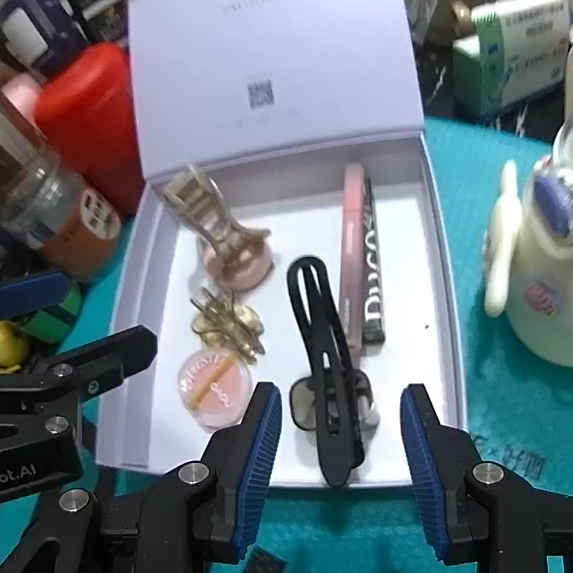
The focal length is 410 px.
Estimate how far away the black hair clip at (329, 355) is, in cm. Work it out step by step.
True size ≈ 10.0 cm
Edges: (328, 280), (333, 486)
Size in the image = √((333 - 328)² + (486 - 280)²) = 206 px
Depth = focal length · true size / size in the image = 410 · 10.0 / 206 = 19.9 cm
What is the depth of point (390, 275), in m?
0.29
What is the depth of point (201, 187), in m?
0.22
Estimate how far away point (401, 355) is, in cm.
26.0
